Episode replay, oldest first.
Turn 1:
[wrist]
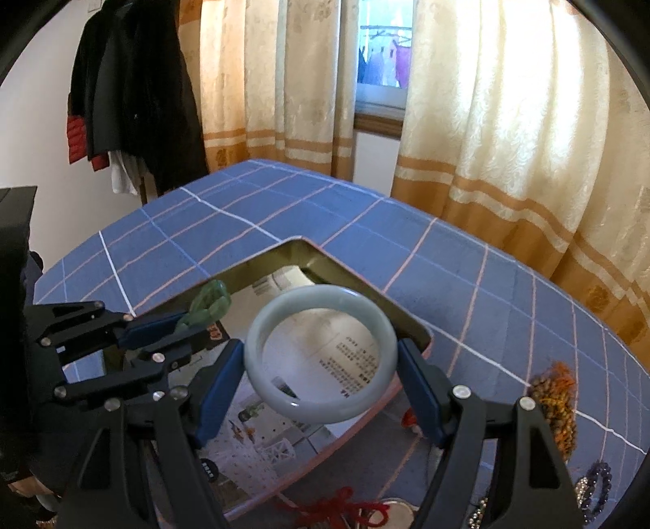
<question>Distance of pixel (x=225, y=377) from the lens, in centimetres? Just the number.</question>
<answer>8.4</answer>
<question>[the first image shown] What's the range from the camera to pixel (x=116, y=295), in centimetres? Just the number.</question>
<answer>21.8</answer>
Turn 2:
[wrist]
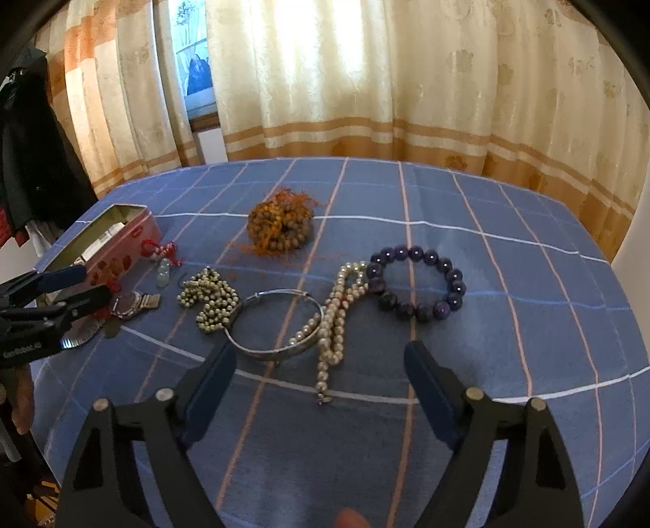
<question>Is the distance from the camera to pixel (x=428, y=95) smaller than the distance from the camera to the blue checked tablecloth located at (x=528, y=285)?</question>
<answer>no</answer>
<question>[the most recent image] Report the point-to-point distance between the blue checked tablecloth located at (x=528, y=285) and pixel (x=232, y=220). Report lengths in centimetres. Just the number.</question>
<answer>33.4</answer>
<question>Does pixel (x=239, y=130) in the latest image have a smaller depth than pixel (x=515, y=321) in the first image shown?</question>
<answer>no</answer>
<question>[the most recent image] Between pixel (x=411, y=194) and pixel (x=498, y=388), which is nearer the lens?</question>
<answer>pixel (x=498, y=388)</answer>
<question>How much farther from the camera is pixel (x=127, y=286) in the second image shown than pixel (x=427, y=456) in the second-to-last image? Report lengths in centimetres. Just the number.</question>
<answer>9.2</answer>
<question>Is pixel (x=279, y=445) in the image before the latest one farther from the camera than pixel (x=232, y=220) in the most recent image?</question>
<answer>no</answer>
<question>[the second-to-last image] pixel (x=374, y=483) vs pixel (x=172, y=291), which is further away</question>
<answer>pixel (x=172, y=291)</answer>
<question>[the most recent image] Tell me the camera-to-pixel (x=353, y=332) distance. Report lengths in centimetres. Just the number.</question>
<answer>16.6</answer>
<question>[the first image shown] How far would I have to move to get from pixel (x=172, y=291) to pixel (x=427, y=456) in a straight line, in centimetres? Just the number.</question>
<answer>27.2</answer>
